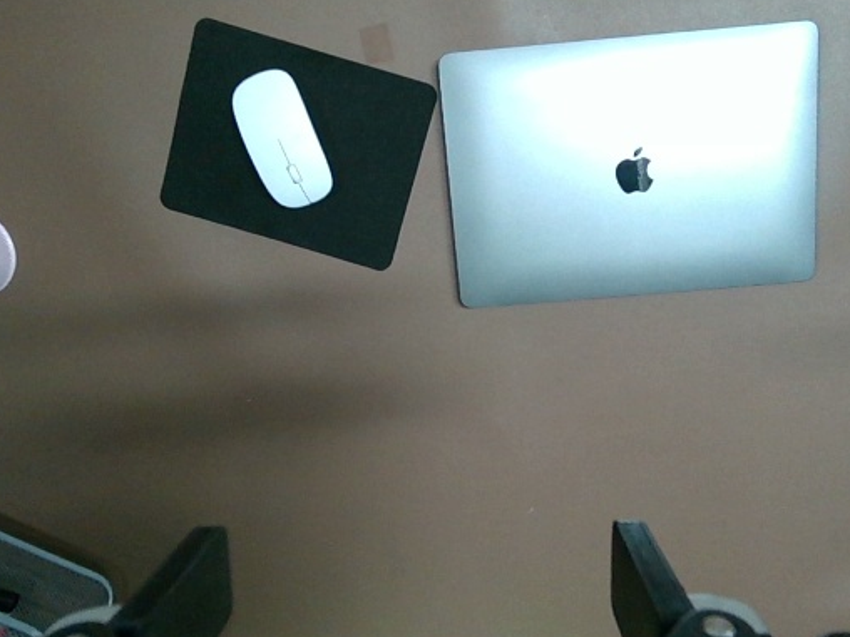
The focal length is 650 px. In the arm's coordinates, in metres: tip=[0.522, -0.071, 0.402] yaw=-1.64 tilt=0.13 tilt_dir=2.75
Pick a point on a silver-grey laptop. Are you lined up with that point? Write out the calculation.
Silver-grey laptop: at (628, 163)
Going straight down, the gripper lands at: (472, 265)
Offset right in the image ≈ 0.130 m
Offset up in the image ≈ 0.083 m
Image right, in the arm's axes = (cos(yaw), sin(yaw)) = (cos(-1.64), sin(-1.64)) = (-0.069, -0.998)
Image up, in the arm's axes = (-sin(yaw), cos(yaw)) = (0.998, -0.069)
Move = offset right × image right + offset up × image up = 0.130 × (-0.069, -0.998) + 0.083 × (0.998, -0.069) = (0.074, -0.135) m
New position = tip + move = (0.522, -0.071) + (0.074, -0.135) = (0.596, -0.206) m
Distance to move = √(0.074² + (-0.135)²) = 0.154 m
Lined up (within 0.02 m)? 0.154 ≥ 0.02, so no
